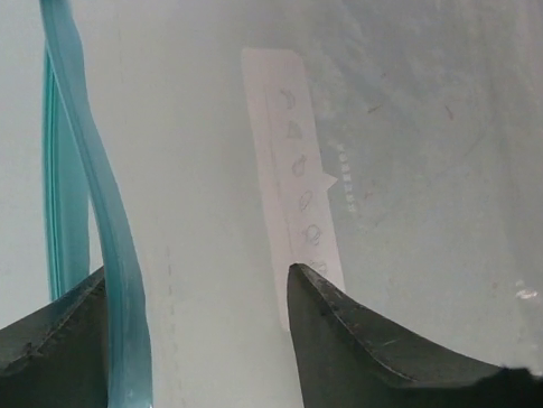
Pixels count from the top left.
Operator: From this vantage point, how far off is the zipper located at <113, 251>? (Unit: inches)
Robot: 8.4 inches.
Operator: So how far is the spot at pixel <275, 6> from the label located at <298, 196>? (Unit: inches)
Robot: 3.6 inches.
Operator: Need depth of the label located at <298, 196> from the camera. (Unit: inches)
Robot: 9.0 inches.
Operator: Can you tell how far the spot at pixel <132, 221> is from the camera? (Unit: inches)
Robot: 8.5 inches.
Operator: Report the depth value at the spot at pixel <398, 263>. (Unit: inches)
Robot: 9.2 inches.
Operator: camera to the spot at pixel <485, 324> distance pls
(Unit: inches)
Robot: 9.4 inches.
Operator: Depth reading at the spot at pixel <363, 29>? (Unit: inches)
Robot: 9.4 inches.
Operator: Give the depth of the spot at pixel <275, 6> relative to the camera. (Unit: inches)
Robot: 9.2 inches.
